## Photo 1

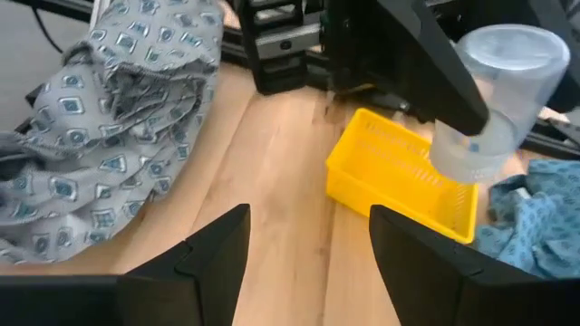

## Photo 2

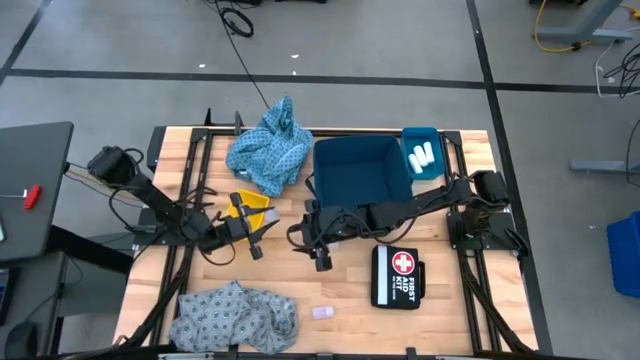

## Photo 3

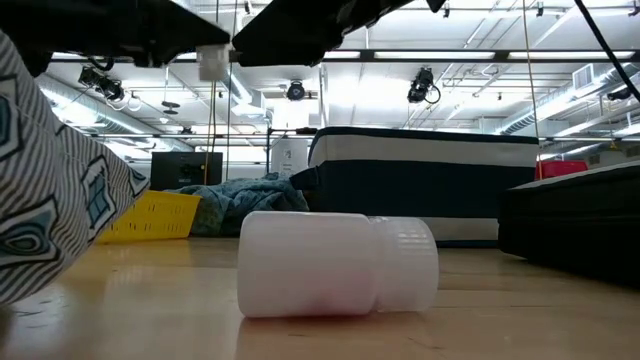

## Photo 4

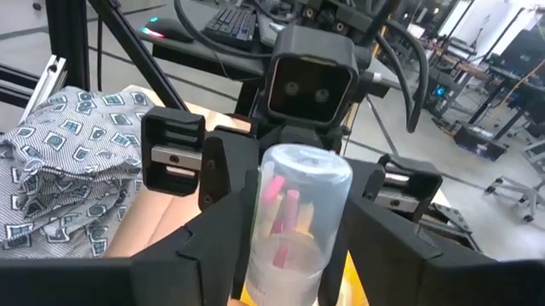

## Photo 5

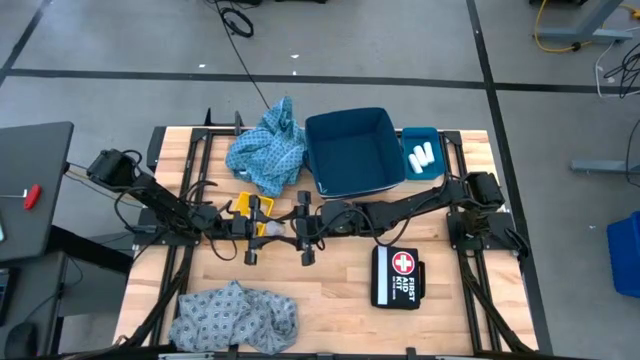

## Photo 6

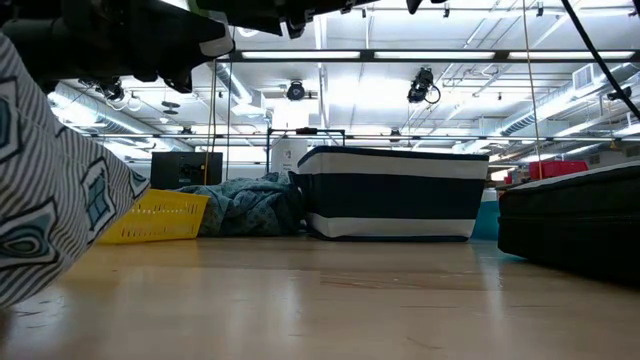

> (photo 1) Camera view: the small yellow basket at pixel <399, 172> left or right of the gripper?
right
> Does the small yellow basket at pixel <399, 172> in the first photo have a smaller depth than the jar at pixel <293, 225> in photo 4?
no
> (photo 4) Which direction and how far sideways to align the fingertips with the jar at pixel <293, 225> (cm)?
0.3 cm left
